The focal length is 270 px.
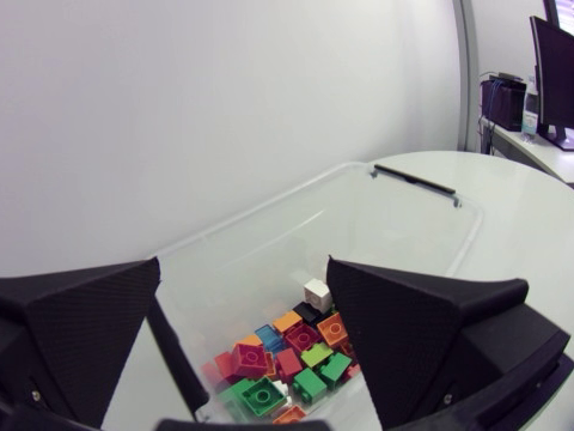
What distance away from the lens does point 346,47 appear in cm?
59.4

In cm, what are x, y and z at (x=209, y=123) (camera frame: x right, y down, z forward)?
(-14.2, -17.2, 47.2)

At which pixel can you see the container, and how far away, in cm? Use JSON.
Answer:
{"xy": [266, 234], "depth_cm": 26.4}

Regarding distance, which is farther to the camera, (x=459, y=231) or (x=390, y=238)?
(x=390, y=238)

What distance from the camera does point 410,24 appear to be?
28.58 inches

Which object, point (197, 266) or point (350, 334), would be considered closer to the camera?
point (350, 334)

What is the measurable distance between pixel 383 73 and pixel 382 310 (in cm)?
83.3

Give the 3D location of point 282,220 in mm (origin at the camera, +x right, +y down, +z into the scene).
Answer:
(-4, 5, 269)

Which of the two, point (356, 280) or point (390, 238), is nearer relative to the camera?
point (356, 280)

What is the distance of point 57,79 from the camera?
0.887ft

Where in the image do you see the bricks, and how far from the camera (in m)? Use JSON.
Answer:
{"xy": [282, 358], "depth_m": 0.261}

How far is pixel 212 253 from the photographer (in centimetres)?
23.7

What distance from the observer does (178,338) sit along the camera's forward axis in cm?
13.9

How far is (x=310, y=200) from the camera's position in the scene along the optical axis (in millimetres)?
280

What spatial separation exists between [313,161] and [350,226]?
0.35 meters

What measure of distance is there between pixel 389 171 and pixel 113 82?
0.43 metres

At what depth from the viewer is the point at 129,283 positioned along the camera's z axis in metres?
0.07

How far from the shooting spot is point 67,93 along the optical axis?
0.29 m

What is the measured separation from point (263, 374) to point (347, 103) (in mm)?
646
